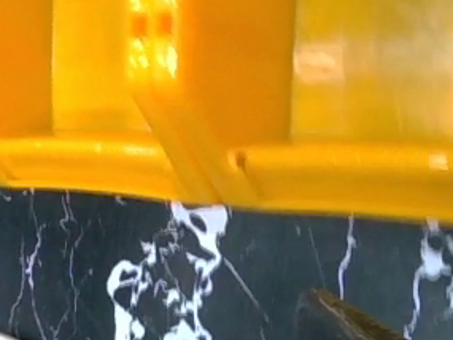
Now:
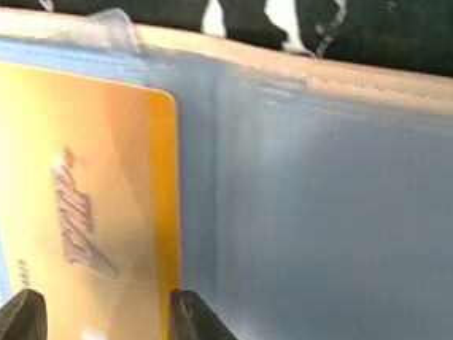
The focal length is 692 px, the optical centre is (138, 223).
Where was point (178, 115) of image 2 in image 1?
out of view
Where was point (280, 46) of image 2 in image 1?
out of view
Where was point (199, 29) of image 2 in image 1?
out of view
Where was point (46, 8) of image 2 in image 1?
out of view
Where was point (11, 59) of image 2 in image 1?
out of view
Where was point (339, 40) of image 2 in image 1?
out of view
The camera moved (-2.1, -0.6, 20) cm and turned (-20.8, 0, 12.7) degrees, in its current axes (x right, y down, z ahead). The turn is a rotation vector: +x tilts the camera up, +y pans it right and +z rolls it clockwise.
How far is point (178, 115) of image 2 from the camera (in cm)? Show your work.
Match in image 1: out of view, so can't triangulate
Depth by eye ≈ 13.4 cm
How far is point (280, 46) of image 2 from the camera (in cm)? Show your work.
Match in image 1: out of view, so can't triangulate
Depth by eye ≈ 12.4 cm
